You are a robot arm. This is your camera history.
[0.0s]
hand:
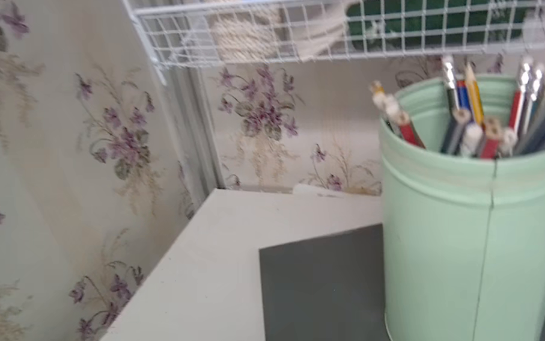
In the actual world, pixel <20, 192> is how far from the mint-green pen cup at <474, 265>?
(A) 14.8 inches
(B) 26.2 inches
A
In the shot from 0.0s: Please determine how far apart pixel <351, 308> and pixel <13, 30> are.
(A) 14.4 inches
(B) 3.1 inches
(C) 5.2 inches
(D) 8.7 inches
A
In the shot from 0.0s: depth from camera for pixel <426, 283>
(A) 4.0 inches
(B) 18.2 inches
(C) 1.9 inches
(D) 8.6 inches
D
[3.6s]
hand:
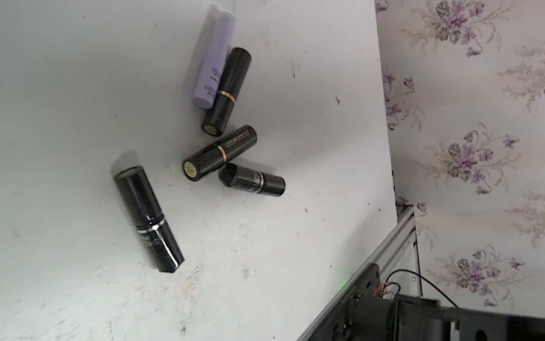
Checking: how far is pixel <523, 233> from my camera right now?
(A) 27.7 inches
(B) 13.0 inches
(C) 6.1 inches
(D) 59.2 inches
A
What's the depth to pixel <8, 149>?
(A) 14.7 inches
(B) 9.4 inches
B
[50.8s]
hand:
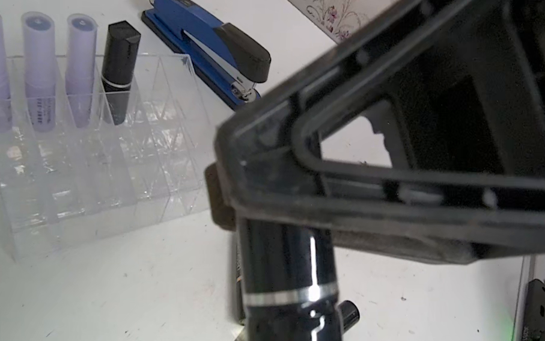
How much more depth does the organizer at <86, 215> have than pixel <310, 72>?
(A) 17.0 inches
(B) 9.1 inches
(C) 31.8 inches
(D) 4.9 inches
B
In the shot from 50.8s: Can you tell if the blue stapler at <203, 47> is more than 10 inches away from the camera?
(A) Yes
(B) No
A
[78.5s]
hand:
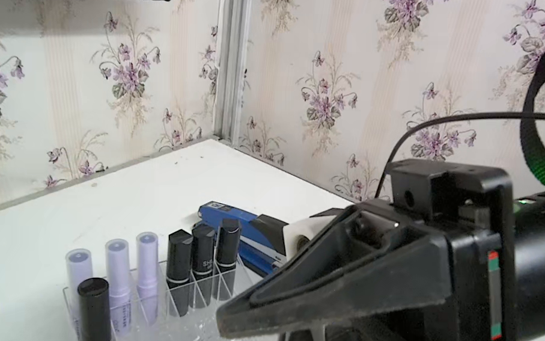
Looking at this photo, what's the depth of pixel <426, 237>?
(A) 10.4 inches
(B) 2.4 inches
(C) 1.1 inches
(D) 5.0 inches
D
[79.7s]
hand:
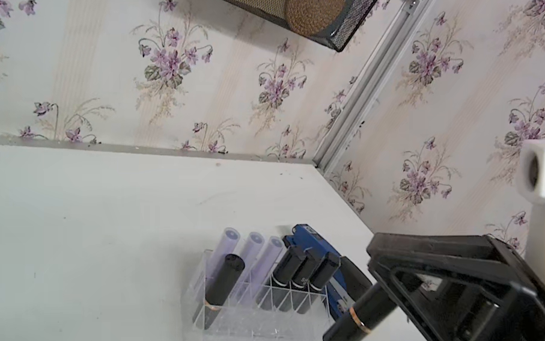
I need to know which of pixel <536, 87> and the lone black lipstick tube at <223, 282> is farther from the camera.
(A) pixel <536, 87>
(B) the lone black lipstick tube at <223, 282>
A
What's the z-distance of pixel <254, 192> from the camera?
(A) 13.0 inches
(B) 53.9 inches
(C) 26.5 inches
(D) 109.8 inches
C
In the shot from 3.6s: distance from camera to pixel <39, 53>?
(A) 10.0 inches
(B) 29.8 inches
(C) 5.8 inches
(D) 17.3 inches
A
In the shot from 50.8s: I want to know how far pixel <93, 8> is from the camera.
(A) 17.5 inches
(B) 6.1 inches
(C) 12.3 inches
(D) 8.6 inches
A
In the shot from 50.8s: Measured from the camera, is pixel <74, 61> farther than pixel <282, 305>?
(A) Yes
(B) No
A
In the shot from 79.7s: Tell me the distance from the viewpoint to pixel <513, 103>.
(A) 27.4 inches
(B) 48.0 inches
A
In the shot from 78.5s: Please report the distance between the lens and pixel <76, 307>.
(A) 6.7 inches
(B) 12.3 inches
B
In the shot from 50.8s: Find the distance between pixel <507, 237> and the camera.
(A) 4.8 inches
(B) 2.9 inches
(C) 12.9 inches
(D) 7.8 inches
B
